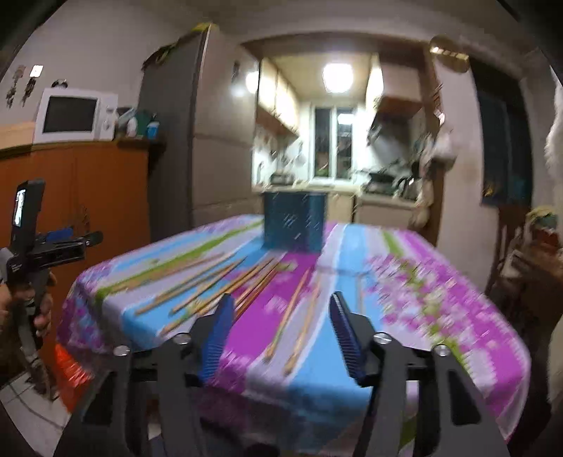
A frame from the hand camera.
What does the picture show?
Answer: A gripper's view of a kitchen table with a colorful patterned cloth, several thin wooden sticks and a dark teal container on it, with cabinets and a kitchen area behind.
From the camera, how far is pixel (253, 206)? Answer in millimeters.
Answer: From the viewpoint of this photo, pixel (253, 206) is 1460 mm away.
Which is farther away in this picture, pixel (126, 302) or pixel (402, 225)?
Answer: Checking pixel (126, 302) against pixel (402, 225), the farther from the camera turns out to be pixel (402, 225).
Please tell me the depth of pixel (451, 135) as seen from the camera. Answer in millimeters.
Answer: Pixel (451, 135) has a depth from the camera of 968 mm.
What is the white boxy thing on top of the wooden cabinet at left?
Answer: A microwave
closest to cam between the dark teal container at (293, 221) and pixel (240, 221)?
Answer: Of the dark teal container at (293, 221) and pixel (240, 221), the shallower in depth is the dark teal container at (293, 221).
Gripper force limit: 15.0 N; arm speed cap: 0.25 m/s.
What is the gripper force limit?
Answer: The gripper force limit is 15.0 N.
